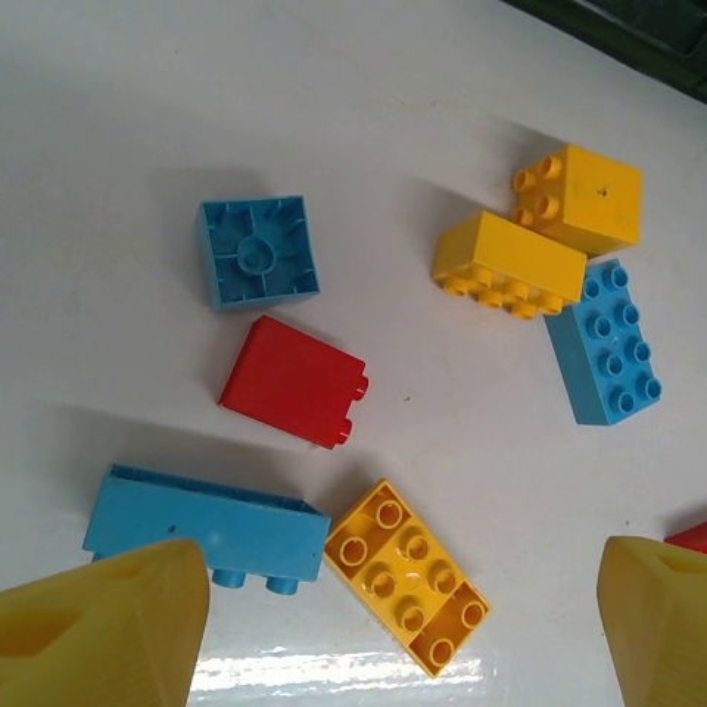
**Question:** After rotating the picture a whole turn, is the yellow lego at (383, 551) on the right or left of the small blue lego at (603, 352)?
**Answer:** Left.

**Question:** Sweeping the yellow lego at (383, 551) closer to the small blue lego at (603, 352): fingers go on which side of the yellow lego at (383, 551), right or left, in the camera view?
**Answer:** Left.

